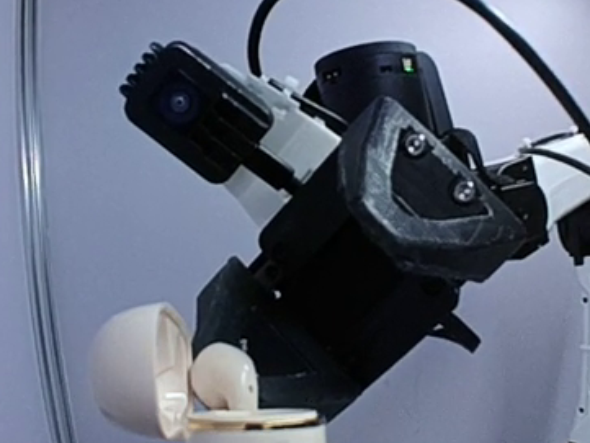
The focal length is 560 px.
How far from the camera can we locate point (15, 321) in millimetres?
798

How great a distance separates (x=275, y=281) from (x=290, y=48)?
62.7 centimetres

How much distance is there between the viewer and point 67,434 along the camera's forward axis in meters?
0.84

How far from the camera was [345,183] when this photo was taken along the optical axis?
131 millimetres

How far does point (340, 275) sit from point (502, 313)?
581 mm

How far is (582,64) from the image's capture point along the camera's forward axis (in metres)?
0.68

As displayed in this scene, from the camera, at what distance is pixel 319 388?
0.594 ft

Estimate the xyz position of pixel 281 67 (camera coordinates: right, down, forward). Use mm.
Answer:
(-18, -220, 780)

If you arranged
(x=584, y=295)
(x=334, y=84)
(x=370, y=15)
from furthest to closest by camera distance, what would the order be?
(x=370, y=15) > (x=584, y=295) > (x=334, y=84)

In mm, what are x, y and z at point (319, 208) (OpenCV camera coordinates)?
(9, -5, 195)

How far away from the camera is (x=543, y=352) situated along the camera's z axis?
2.278 ft

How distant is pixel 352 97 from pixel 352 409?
1.919 feet

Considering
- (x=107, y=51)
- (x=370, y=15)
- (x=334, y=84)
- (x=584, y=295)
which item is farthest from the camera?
(x=107, y=51)

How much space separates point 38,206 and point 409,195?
0.83 m

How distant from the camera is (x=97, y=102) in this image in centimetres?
84.5

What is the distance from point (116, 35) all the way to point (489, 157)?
604 millimetres

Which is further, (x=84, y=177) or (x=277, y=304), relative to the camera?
(x=84, y=177)

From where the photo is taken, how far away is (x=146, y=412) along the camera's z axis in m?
0.09

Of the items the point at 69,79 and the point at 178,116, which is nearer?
the point at 178,116

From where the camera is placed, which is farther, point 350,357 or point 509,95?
point 509,95

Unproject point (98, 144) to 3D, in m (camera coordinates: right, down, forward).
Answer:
(-0.311, -0.121, 0.842)

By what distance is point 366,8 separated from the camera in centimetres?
75.1

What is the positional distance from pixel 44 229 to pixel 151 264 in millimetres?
207
